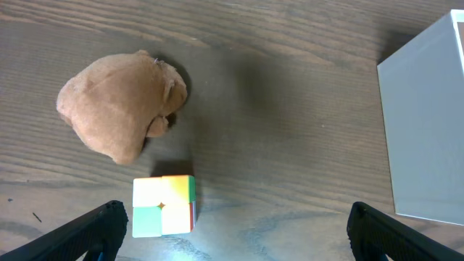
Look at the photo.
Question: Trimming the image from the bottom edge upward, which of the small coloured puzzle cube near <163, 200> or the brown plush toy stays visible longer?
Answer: the brown plush toy

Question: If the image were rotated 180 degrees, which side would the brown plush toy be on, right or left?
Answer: right

